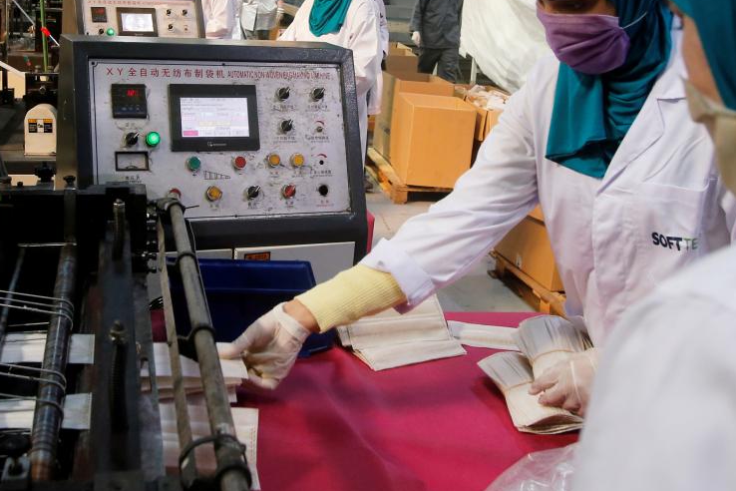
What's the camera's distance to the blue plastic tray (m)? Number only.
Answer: 1.59
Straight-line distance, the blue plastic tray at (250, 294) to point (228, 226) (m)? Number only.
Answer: 0.18
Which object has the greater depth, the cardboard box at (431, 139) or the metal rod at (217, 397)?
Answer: cardboard box
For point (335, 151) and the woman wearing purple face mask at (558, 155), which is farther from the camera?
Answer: point (335, 151)
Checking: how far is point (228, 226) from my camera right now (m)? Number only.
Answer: 1.73
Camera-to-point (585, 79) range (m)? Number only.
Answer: 1.56
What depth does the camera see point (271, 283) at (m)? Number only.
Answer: 1.62
